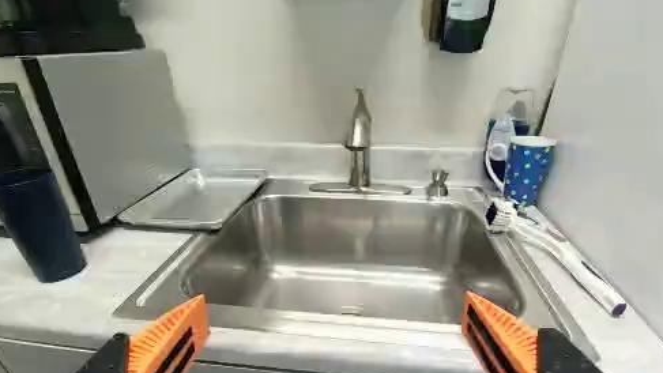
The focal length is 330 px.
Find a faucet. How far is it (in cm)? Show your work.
Pixel: (357, 140)
Endpoints: (360, 192), (363, 91)
Size in pixels = sqrt((363 - 360)^2 + (192 - 91)^2) = 101 px
Real size ≈ 23.5 cm
Distance from the camera = focal length * real size / size in pixels = 330 * 23.5 / 101 = 76.8 cm
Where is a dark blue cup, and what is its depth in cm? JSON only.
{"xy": [25, 196], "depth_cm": 44.1}
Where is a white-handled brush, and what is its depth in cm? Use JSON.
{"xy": [503, 219], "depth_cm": 60.7}
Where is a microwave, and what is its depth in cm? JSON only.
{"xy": [91, 117], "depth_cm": 57.7}
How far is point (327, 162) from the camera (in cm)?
89.4
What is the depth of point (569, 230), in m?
0.610
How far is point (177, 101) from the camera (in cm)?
88.7
